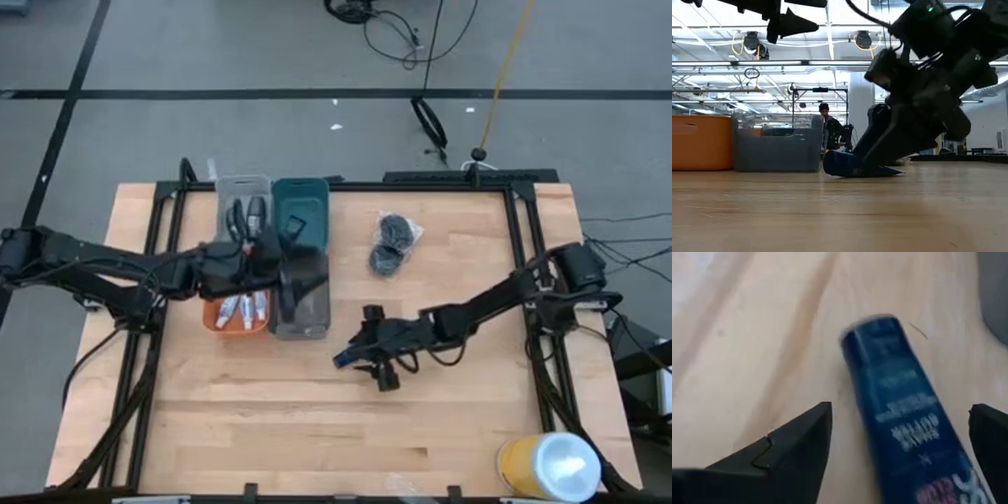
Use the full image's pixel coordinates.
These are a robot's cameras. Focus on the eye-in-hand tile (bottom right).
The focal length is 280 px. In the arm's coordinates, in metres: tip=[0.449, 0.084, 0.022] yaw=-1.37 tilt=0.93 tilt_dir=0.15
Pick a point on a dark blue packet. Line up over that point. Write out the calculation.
Dark blue packet: pixel (898, 419)
Spot straight below the gripper: (899, 412)
Offset right in the picture ≈ -0.001 m
Offset up in the picture ≈ -0.005 m
Picture right, in the arm's axes = (cos(yaw), sin(yaw)) = (cos(-1.37), sin(-1.37)) = (0.199, -0.980)
Picture up, in the arm's axes = (-sin(yaw), cos(yaw)) = (0.980, 0.199)
Move = offset right · picture right + offset up · picture up = -0.001 · (0.199, -0.980) + (-0.005) · (0.980, 0.199) = (-0.005, 0.000) m
Target = tip + move = (0.449, 0.084) + (-0.005, 0.000) = (0.444, 0.084) m
Length of the move = √((-0.005)² + 0.000²) = 0.005 m
Lined up to begin with (within 0.02 m)? 0.005 < 0.02, so yes
